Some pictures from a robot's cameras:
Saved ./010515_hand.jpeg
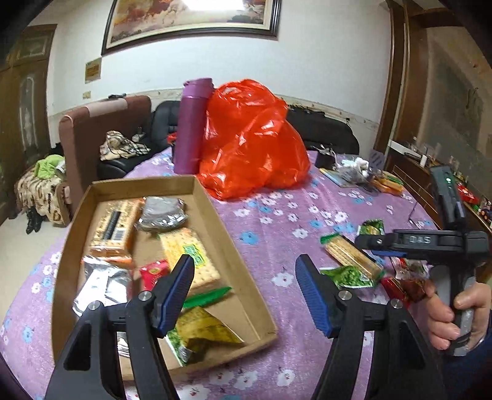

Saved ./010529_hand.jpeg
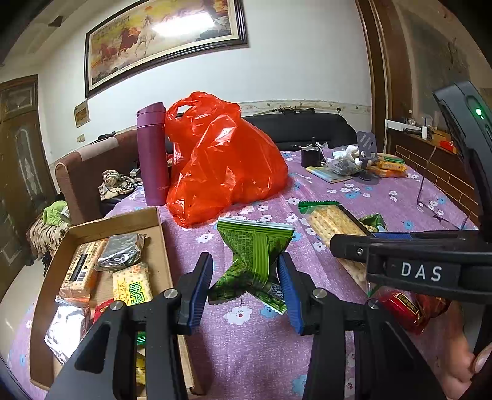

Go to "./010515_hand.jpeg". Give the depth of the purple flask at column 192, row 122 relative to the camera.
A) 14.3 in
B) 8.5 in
A
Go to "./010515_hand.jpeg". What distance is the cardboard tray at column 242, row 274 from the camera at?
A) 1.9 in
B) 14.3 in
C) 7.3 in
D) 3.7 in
C
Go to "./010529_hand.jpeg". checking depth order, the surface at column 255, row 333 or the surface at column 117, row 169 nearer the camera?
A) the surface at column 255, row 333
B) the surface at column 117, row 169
A
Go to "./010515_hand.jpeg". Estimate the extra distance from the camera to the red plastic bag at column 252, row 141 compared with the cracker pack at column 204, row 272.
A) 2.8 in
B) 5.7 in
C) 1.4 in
B
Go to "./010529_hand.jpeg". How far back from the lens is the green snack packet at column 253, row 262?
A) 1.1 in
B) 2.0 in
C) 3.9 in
C
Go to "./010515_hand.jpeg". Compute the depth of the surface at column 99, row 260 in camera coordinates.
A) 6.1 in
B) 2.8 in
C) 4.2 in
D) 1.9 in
A
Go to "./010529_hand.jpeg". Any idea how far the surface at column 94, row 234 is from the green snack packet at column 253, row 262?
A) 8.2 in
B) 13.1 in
B
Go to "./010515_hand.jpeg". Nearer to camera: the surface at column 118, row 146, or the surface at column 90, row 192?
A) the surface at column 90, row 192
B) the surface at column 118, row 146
A
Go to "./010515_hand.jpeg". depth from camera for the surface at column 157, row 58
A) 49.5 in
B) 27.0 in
A
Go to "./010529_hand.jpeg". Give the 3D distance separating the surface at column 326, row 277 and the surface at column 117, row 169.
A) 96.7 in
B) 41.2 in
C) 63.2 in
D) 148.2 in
C
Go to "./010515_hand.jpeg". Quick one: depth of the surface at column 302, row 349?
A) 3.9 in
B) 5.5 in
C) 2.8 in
B
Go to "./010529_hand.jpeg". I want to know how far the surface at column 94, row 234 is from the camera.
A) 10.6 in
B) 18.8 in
A
